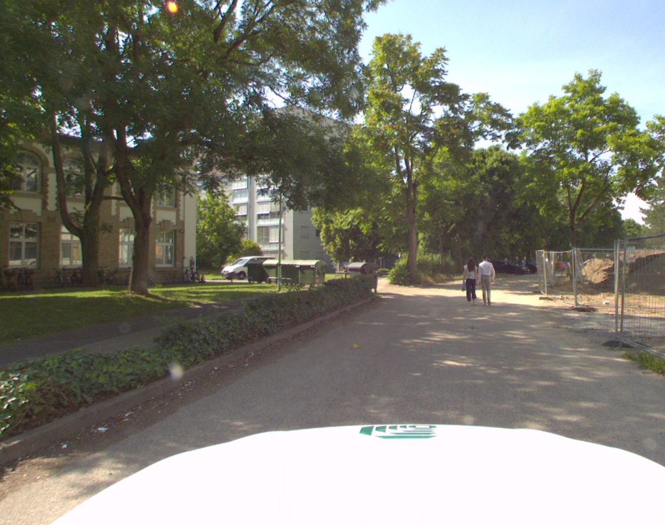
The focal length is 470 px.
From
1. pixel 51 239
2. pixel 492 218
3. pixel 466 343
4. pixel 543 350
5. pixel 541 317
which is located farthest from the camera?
pixel 492 218

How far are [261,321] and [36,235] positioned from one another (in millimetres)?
21562

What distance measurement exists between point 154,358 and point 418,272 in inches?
883

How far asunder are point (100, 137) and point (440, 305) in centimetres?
1095

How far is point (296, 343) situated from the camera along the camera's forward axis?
8.55 meters

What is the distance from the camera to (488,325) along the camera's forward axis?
36.8ft

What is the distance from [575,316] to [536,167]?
15.6 m

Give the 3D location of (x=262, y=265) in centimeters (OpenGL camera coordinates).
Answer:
(-377, -12, -2721)

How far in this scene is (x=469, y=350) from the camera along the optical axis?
8.00 m

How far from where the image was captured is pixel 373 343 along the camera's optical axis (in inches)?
339

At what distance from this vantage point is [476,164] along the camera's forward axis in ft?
122

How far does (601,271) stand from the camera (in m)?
27.6

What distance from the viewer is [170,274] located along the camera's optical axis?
3034cm

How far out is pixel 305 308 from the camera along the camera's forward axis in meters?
10.7

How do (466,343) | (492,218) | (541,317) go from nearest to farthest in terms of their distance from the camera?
1. (466,343)
2. (541,317)
3. (492,218)

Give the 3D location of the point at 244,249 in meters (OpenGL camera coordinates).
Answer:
(-9.58, 1.56, -55.48)

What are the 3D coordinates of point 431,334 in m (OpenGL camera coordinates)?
(2.10, -1.48, -9.67)

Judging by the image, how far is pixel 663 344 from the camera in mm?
7973

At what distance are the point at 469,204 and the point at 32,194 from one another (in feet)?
78.7

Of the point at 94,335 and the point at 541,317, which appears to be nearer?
the point at 94,335

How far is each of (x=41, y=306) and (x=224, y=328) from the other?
29.1 feet

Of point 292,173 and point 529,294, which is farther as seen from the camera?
point 529,294

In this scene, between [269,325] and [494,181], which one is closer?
[269,325]
